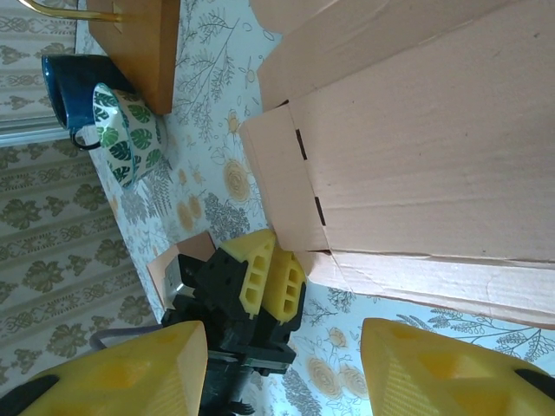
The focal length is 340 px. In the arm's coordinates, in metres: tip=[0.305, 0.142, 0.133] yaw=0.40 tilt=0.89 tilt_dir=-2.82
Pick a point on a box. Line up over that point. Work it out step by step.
Box: at (405, 175)
Going straight down, the gripper lands at: (460, 227)
Gap right in the image ≈ -0.030 m
Gap up in the image ≈ 0.019 m
Image right, in the arm's axes = (cos(yaw), sin(yaw)) = (cos(0.40), sin(0.40)) = (0.921, 0.389)
Image up, in the arm's axes = (-sin(yaw), cos(yaw)) = (-0.389, 0.921)
Move = gap right * image right + gap up * image up = -0.030 * (0.921, 0.389) + 0.019 * (-0.389, 0.921) = (-0.035, 0.006) m
Target = tip + move = (0.305, 0.142) + (-0.035, 0.006) = (0.270, 0.148) m
Length of the move = sqrt((-0.035)^2 + 0.006^2) = 0.036 m
Lined up to begin with (within 0.02 m)? 0.036 >= 0.02, so no
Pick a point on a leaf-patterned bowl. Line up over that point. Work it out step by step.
Leaf-patterned bowl: at (132, 133)
Going straight down, the gripper lands at: (460, 227)
Gap right in the image ≈ -0.313 m
Gap up in the image ≈ 0.012 m
Image right, in the arm's axes = (cos(yaw), sin(yaw)) = (cos(0.40), sin(0.40)) = (0.921, 0.389)
Image up, in the arm's axes = (-sin(yaw), cos(yaw)) = (-0.389, 0.921)
Move = gap right * image right + gap up * image up = -0.313 * (0.921, 0.389) + 0.012 * (-0.389, 0.921) = (-0.293, -0.111) m
Target = tip + move = (0.305, 0.142) + (-0.293, -0.111) = (0.012, 0.031) m
Length of the move = sqrt((-0.293)^2 + (-0.111)^2) = 0.313 m
Lined up to begin with (within 0.02 m)? 0.313 >= 0.02, so no
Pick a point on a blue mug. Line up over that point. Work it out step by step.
Blue mug: at (72, 75)
Going straight down, the gripper lands at: (460, 227)
Gap right in the image ≈ -0.423 m
Gap up in the image ≈ 0.070 m
Image right, in the arm's axes = (cos(yaw), sin(yaw)) = (cos(0.40), sin(0.40)) = (0.921, 0.389)
Image up, in the arm's axes = (-sin(yaw), cos(yaw)) = (-0.389, 0.921)
Move = gap right * image right + gap up * image up = -0.423 * (0.921, 0.389) + 0.070 * (-0.389, 0.921) = (-0.417, -0.100) m
Target = tip + move = (0.305, 0.142) + (-0.417, -0.100) = (-0.112, 0.042) m
Length of the move = sqrt((-0.417)^2 + (-0.100)^2) = 0.429 m
Lined up to begin with (within 0.02 m)? 0.429 >= 0.02, so no
